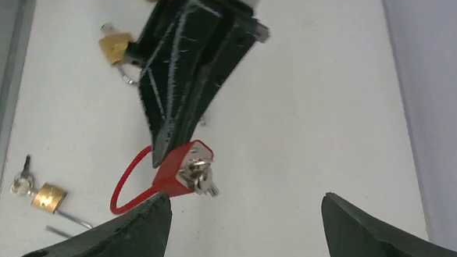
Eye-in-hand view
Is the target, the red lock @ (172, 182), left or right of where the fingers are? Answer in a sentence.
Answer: Horizontally, the red lock @ (172, 182) is offset from the gripper to the left.
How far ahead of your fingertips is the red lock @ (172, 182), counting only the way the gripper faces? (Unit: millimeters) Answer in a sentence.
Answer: Moving straight along its axis, the tool tip reaches the level of the red lock @ (172, 182) after 25 mm.
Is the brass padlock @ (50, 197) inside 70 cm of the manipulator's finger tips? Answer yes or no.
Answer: Yes.
